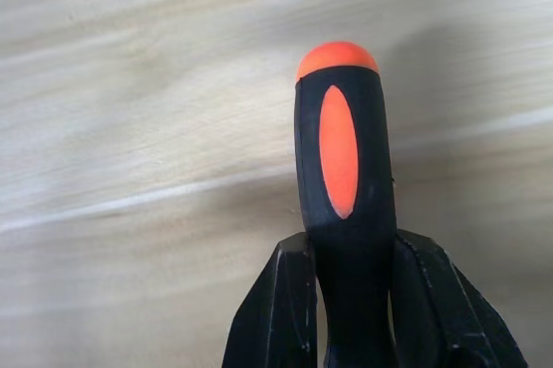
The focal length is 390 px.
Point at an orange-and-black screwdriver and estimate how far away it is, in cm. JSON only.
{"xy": [344, 199], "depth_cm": 9.0}
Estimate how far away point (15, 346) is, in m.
0.13
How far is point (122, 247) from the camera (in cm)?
12.9
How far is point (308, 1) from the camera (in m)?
0.14
